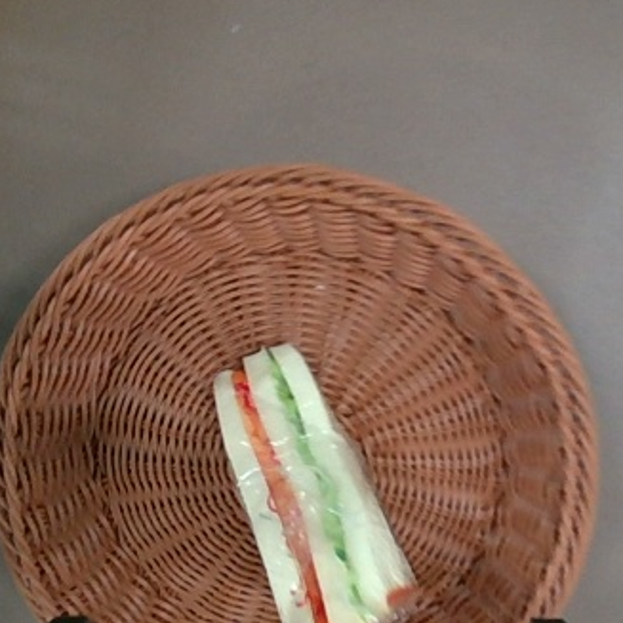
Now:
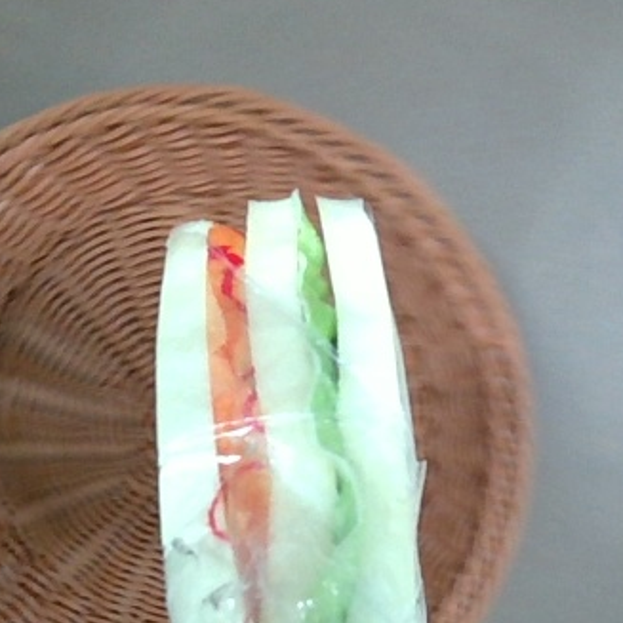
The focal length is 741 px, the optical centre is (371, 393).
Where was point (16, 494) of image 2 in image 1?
[138, 536]
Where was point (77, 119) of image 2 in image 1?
[167, 208]
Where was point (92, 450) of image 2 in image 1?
[201, 490]
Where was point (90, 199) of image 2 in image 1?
[177, 270]
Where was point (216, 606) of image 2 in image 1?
moved
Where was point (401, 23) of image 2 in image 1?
[433, 77]
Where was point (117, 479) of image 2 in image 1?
[226, 512]
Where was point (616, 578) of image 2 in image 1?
out of view
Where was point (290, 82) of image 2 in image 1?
[340, 142]
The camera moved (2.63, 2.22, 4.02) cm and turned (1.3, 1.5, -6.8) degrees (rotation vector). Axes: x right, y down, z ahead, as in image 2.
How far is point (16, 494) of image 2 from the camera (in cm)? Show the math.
Same point in image 1: (138, 536)
Lens distortion: small
With the camera's turn undone = (138, 536) rotated by (-1.3, -1.5, 6.8) degrees = (99, 525)
Parallax in x = 99 - 16 = 83 px
Pixels from centre = 99 - 371 = -272 px
Depth = (focal length × move right - pixels from centre × move ahead) / parallax = (741 × 2.63 - (-272) × 4.02) / 83 = (1948.83 - (-1093.44)) / 83 = 3042.27 / 83 = 36.7 cm
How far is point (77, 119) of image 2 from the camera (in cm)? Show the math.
Same point in image 1: (167, 208)
Lens distortion: small
With the camera's turn undone = (167, 208) rotated by (-1.3, -1.5, 6.8) degrees = (170, 200)
Parallax in x = 170 - 77 = 93 px
Pixels from centre = 170 - 371 = -201 px
Depth = (focal length × move right - pixels from centre × move ahead) / parallax = (741 × 2.63 - (-201) × 4.02) / 93 = (1948.83 - (-808.02)) / 93 = 2756.85 / 93 = 29.6 cm
